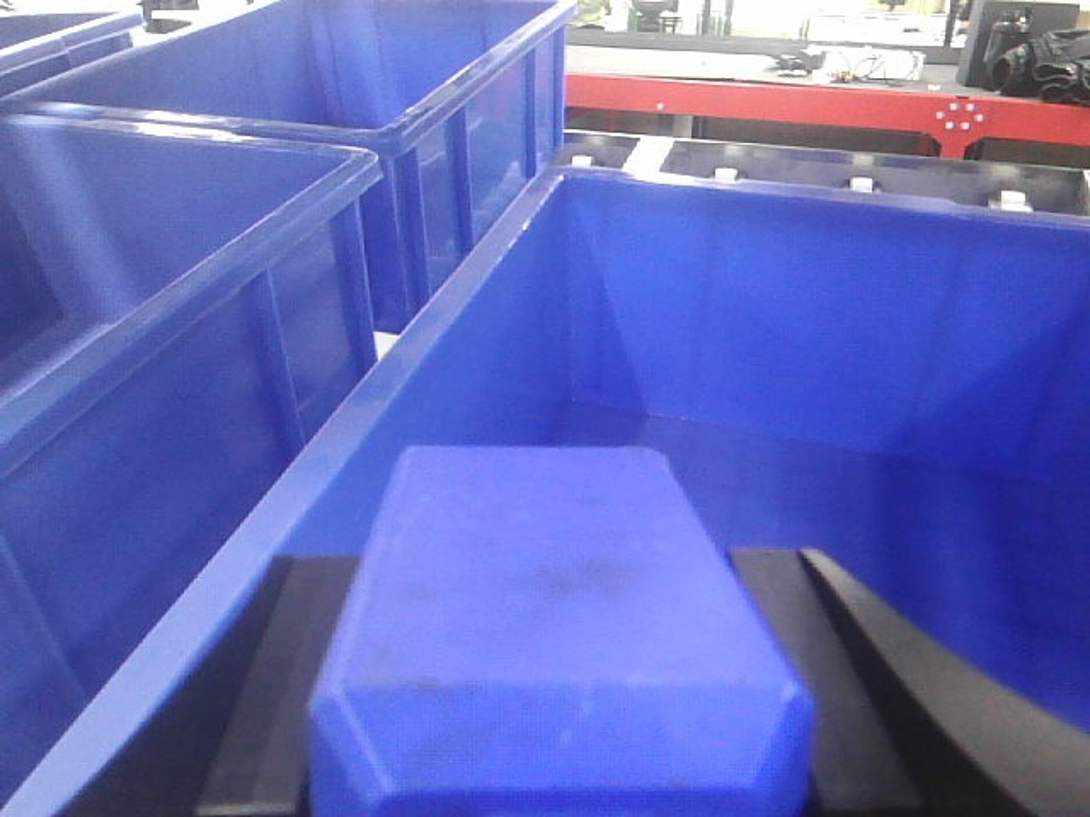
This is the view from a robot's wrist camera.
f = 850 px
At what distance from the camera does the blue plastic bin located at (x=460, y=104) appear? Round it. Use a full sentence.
The distance between the camera and the blue plastic bin located at (x=460, y=104) comes out to 68 centimetres.
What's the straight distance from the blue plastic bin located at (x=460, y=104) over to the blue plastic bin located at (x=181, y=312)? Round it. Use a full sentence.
The direct distance between the blue plastic bin located at (x=460, y=104) and the blue plastic bin located at (x=181, y=312) works out to 36 centimetres.
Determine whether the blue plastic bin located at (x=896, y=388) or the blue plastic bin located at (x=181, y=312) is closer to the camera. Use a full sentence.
Depth-wise, of the blue plastic bin located at (x=896, y=388) and the blue plastic bin located at (x=181, y=312), the nearer is the blue plastic bin located at (x=181, y=312).
